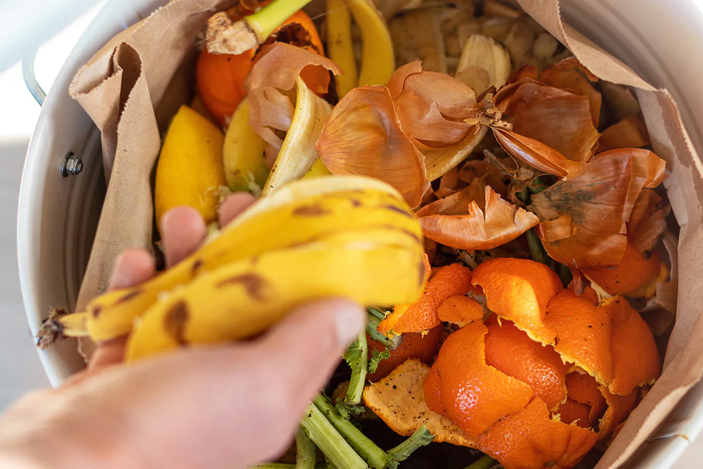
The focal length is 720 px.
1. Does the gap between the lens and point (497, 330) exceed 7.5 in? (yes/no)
yes
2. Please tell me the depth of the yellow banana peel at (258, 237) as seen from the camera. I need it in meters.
0.318 m
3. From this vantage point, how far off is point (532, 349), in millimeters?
449 mm
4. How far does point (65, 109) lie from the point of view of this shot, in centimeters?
45.5 cm
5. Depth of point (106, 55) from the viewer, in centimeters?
44.9 cm
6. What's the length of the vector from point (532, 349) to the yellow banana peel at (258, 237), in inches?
8.4 in
